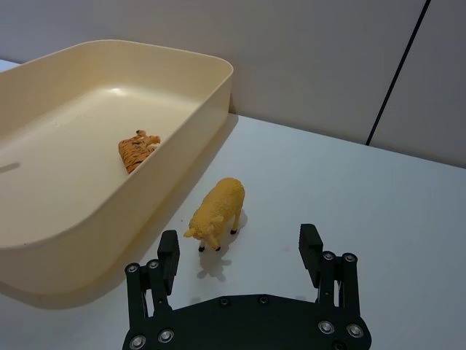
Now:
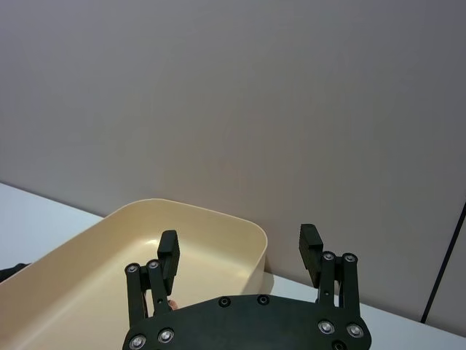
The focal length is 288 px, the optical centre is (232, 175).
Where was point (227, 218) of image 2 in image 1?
[192, 56]
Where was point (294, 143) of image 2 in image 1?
out of view
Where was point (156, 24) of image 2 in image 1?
out of view
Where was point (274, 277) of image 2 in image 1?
[239, 117]
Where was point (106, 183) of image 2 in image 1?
[56, 29]
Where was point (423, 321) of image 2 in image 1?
[368, 143]
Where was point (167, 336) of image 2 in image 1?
on the gripper
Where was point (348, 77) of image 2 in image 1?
out of view
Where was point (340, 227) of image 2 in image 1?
[303, 53]
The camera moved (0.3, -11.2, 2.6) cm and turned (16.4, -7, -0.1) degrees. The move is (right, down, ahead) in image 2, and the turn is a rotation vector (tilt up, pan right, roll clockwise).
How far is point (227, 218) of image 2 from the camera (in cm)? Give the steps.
In image 1: (192, 56)
Lens distortion: small
Corrected for the turn = (192, 56) rotated by (-16.4, 7, 0.1) degrees = (229, 145)
Disparity in y = 145 − 218 = -73 px
Pixels from centre = 145 − 175 = -30 px
Depth = (focal length × move down − pixels from centre × move ahead) / disparity = (288 × (-11.2) − (-30) × 2.6) / (-73) = (-3225.6 − (-78)) / (-73) = -3147.6 / (-73) = 43.1 cm
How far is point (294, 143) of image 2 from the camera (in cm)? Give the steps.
In image 1: out of view, so can't triangulate
Estimated depth ≈ 33.3 cm
